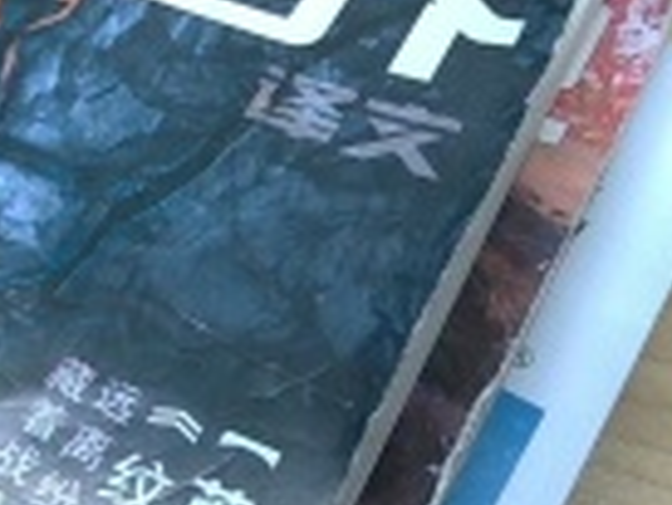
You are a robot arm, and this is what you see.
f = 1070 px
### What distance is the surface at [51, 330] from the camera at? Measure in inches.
Roughly 4.9 in.

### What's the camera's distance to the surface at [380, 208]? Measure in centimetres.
Roughly 13.4 cm.

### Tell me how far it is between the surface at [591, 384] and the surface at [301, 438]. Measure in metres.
Roughly 0.047 m.

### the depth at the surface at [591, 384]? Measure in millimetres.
Roughly 145 mm.

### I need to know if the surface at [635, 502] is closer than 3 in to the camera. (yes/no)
No.

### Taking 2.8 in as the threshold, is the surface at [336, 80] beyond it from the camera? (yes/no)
Yes.

